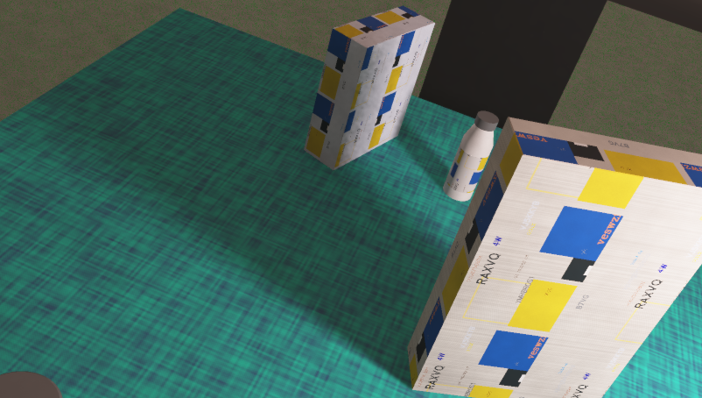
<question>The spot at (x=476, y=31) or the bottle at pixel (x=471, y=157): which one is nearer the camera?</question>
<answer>the bottle at pixel (x=471, y=157)</answer>
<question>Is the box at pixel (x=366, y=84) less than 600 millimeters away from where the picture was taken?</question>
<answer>no</answer>
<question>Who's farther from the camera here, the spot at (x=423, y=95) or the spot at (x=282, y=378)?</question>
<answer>The spot at (x=423, y=95) is farther.</answer>
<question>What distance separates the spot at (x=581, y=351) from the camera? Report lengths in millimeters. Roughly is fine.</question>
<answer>Roughly 696 millimeters from the viewpoint.</answer>
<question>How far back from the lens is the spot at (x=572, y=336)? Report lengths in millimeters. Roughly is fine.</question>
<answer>682 millimeters, roughly.</answer>
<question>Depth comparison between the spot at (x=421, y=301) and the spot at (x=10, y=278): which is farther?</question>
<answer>It's the spot at (x=421, y=301).</answer>
